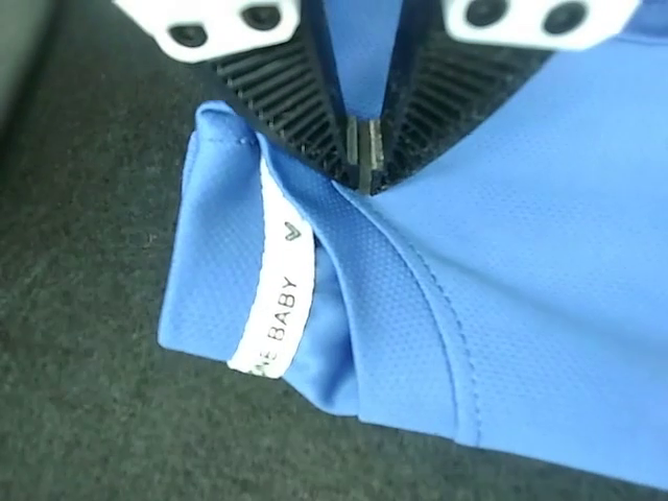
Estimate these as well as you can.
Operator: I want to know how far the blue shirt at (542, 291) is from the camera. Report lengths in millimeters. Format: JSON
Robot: {"estimate_mm": 118}
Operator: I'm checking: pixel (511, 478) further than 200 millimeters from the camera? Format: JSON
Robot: {"estimate": false}
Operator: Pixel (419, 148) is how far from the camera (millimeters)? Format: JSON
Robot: {"estimate_mm": 108}
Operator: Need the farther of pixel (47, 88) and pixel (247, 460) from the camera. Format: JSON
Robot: {"estimate": "pixel (47, 88)"}
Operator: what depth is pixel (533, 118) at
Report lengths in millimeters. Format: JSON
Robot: {"estimate_mm": 127}
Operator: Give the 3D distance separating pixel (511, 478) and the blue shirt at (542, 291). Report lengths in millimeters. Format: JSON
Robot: {"estimate_mm": 45}
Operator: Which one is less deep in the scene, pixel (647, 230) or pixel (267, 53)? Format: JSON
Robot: {"estimate": "pixel (267, 53)"}
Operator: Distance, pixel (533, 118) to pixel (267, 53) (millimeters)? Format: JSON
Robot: {"estimate_mm": 79}
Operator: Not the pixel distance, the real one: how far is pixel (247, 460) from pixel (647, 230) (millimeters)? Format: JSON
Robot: {"estimate_mm": 114}
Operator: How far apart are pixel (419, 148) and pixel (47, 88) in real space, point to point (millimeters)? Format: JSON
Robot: {"estimate_mm": 111}
